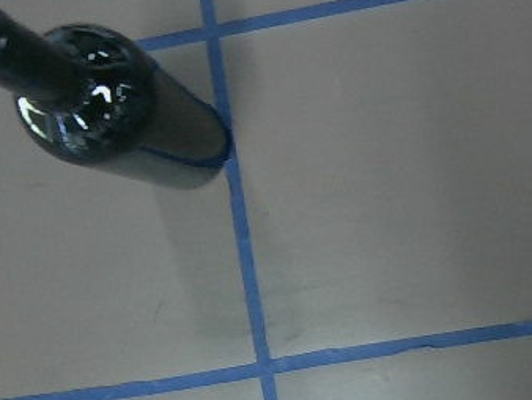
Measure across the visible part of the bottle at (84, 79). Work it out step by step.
True span ≈ 6.6 cm
Opposite edges: (35, 139), (122, 36)
Apparent span = √((122 - 35)² + (139 - 36)²) = 135 px
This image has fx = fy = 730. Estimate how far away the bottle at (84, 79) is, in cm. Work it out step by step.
Depth = focal length · true span / apparent span = 730 · 6.6 / 135 = 35.7 cm
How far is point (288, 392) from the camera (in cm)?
50.5
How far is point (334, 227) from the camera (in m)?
0.504
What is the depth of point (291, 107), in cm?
50.8
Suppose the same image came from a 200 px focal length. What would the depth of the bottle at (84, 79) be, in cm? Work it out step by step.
Depth = focal length · true span / apparent span = 200 · 6.6 / 135 = 9.8 cm
